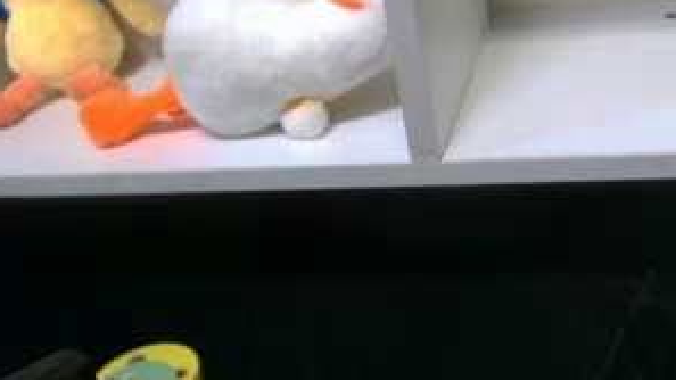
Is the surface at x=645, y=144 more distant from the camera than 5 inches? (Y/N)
Y.
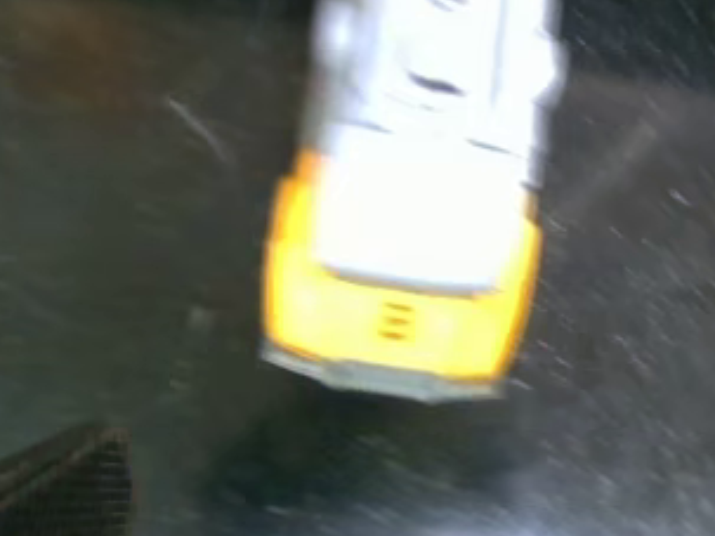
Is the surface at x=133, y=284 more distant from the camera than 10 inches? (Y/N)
N.
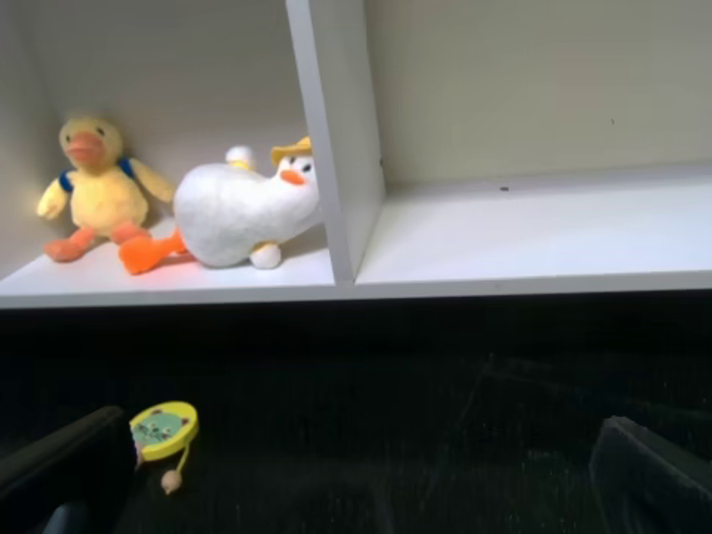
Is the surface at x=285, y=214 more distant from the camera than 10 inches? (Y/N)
Y.
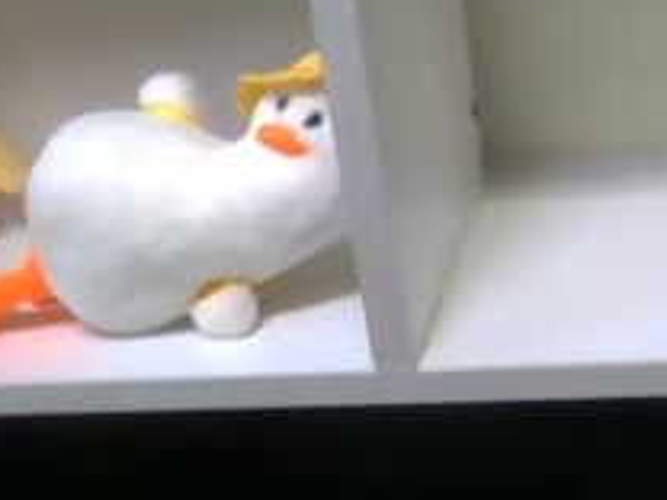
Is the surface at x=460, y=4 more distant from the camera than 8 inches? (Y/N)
Y.
